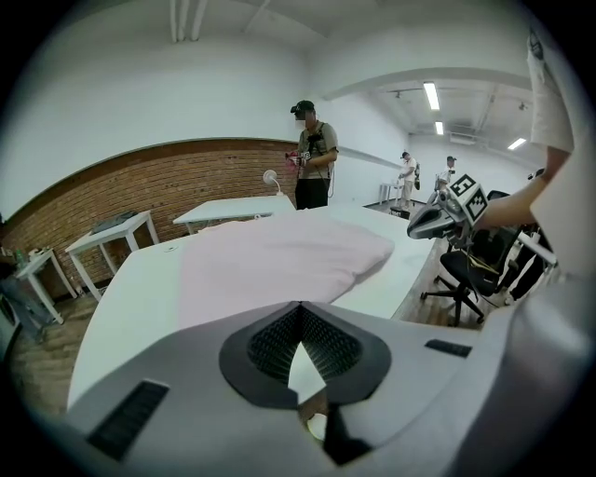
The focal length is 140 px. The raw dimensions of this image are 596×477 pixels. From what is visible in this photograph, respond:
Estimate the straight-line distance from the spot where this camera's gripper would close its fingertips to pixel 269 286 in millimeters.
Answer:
167

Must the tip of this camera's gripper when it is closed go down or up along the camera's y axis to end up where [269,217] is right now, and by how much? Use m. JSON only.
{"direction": "up", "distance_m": 0.139}

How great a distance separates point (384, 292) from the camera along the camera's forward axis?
0.776ft

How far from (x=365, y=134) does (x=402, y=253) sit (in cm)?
355.6

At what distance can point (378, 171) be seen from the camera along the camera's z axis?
142.67 inches

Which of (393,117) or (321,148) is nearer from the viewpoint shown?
(321,148)

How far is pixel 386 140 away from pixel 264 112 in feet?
12.46

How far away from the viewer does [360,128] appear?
8.206ft

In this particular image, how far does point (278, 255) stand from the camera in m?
0.35

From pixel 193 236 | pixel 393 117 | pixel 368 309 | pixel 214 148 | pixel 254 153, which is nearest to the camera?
pixel 368 309

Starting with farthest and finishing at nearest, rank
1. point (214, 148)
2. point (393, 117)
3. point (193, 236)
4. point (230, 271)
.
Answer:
point (393, 117) > point (214, 148) > point (193, 236) > point (230, 271)

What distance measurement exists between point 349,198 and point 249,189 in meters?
2.34

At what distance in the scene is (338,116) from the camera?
2.06 metres

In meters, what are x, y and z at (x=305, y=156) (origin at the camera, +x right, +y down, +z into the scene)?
(0.072, -0.771, 1.267)

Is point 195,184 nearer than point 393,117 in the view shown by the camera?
Yes

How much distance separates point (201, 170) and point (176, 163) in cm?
29.9

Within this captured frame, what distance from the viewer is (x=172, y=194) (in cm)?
124.6

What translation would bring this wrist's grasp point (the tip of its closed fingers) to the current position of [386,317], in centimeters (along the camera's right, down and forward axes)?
(13.6, 7.9, 7.9)

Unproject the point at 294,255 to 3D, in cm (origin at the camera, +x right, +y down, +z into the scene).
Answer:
(-0.9, 4.9, 34.5)

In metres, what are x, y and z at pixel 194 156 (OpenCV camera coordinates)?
(-1.176, -0.904, 1.250)

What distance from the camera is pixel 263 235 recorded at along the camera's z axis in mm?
455

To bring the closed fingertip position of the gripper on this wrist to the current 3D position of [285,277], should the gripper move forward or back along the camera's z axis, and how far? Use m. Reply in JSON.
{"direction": "forward", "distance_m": 0.171}

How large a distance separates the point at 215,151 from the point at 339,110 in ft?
7.42

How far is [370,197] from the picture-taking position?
148.40 inches

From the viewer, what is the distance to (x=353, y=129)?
2387 mm

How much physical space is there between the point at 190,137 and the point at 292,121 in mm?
1331

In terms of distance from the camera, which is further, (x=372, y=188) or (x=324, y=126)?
(x=372, y=188)
